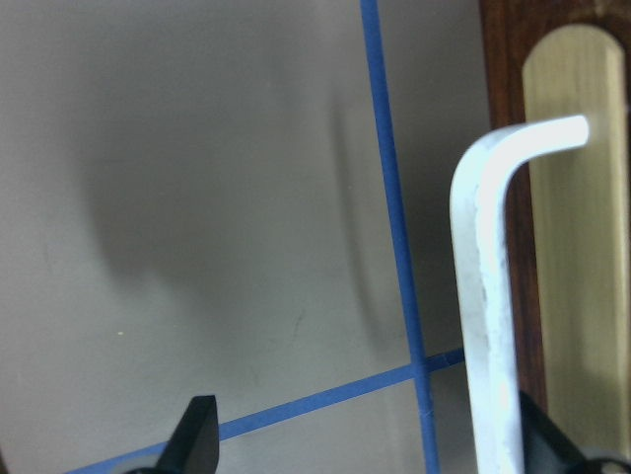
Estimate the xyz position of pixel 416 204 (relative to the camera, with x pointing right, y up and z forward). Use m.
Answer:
(0.059, 0.020, 0.273)

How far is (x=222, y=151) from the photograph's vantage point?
0.769ft

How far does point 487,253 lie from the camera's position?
0.117 metres

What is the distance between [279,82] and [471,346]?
0.170 m

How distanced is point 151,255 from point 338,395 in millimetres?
136

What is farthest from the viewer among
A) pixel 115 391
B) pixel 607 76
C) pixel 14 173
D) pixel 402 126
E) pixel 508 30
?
pixel 402 126

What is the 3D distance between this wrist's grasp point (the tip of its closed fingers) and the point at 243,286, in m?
0.107

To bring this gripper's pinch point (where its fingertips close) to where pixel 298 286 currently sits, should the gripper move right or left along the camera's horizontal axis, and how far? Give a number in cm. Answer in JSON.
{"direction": "left", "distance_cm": 2.4}

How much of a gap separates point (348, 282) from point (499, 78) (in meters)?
0.135

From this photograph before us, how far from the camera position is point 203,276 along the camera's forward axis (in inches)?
9.47

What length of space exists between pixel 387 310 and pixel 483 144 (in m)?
0.170

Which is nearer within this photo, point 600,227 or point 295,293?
point 600,227

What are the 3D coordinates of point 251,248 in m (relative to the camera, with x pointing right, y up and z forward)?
(-0.036, -0.005, 0.246)

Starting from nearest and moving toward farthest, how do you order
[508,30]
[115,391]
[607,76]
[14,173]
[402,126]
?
[607,76] < [508,30] < [14,173] < [115,391] < [402,126]

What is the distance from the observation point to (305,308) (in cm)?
26.1

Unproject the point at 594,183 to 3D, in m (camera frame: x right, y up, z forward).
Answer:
(0.074, 0.015, 0.123)

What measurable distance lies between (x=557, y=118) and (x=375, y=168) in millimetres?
137

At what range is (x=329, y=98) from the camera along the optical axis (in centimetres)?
24.7

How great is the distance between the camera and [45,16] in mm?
202

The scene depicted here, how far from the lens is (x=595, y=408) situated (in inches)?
5.31

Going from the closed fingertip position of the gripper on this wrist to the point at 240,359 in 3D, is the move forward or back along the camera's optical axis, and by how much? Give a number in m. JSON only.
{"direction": "forward", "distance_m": 0.093}

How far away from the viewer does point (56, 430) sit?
0.229 m

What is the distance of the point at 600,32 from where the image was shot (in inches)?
4.59

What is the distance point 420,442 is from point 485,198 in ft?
0.762

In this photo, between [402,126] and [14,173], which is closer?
[14,173]

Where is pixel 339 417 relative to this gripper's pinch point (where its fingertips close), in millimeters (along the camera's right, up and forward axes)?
(1, -50, 117)
